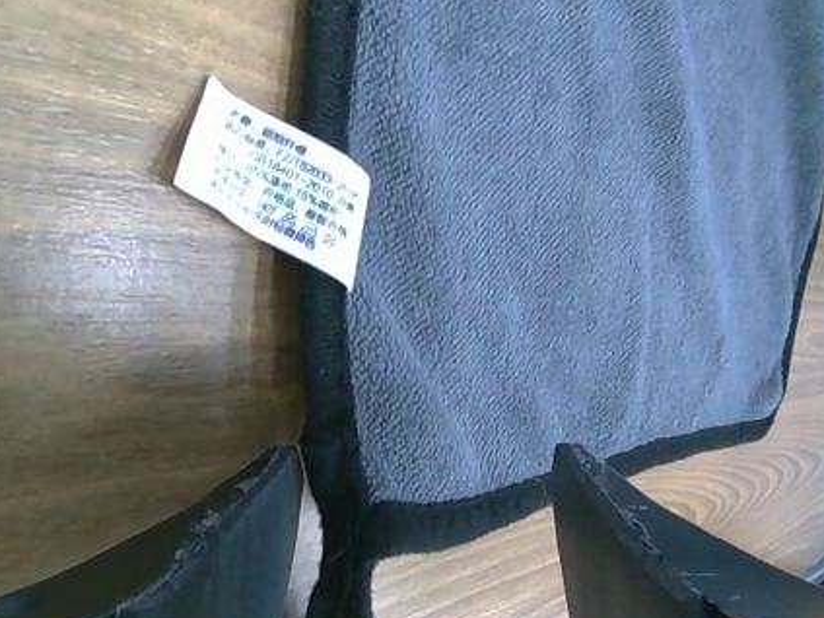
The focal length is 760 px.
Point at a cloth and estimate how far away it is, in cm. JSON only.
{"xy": [576, 92], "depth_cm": 19.3}
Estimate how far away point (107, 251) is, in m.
0.120
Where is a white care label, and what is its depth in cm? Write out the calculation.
Pixel: (282, 185)
Edge pixels: (191, 132), (360, 231)
Size in pixels = sqrt((360 - 191)**2 + (231 - 132)**2) = 196 px
Physical size ~ 3.6 cm
Distance = focal length * physical size / size in pixels = 760 * 3.6 / 196 = 14.0 cm
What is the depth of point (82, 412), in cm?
12.1
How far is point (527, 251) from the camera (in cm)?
19.0
